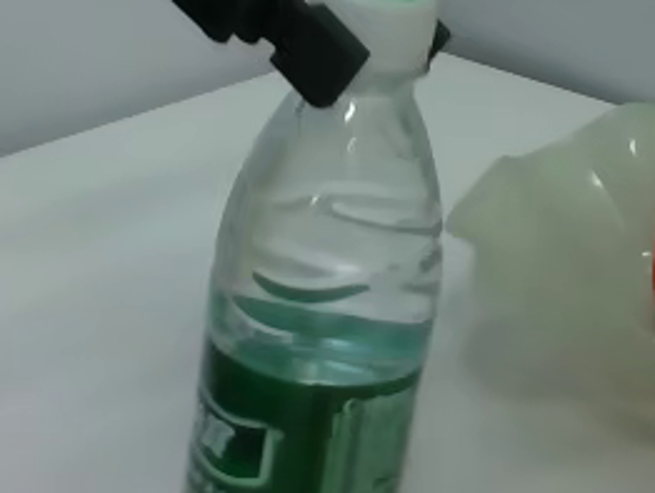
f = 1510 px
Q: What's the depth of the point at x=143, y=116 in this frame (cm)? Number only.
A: 93.1
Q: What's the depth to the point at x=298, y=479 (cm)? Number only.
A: 39.6
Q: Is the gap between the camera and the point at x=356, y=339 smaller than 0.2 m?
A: no
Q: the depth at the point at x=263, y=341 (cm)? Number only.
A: 38.6
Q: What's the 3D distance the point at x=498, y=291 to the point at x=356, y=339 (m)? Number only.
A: 0.141
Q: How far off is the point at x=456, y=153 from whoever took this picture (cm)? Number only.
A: 77.4
